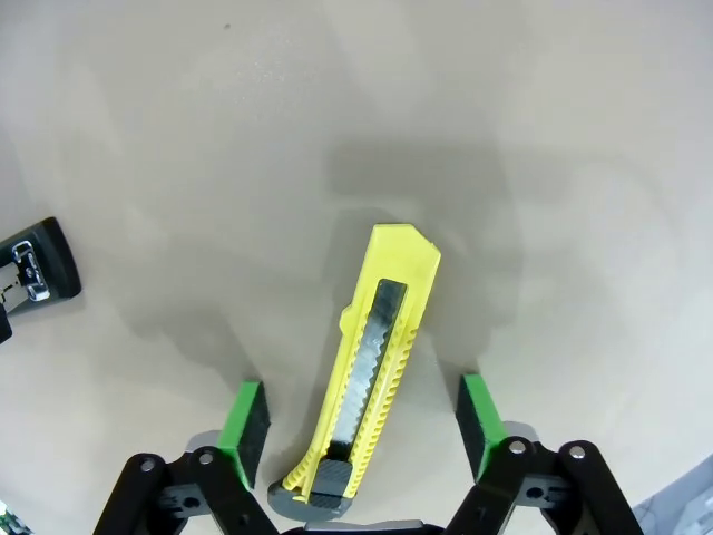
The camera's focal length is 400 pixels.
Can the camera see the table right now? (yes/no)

Yes.

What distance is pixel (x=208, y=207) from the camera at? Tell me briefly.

Looking through the camera, pixel (x=208, y=207) is about 122 mm away.

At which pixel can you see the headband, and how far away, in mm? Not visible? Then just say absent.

absent

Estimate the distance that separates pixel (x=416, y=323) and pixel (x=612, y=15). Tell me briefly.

The distance separating pixel (x=416, y=323) and pixel (x=612, y=15) is roughly 130 mm.

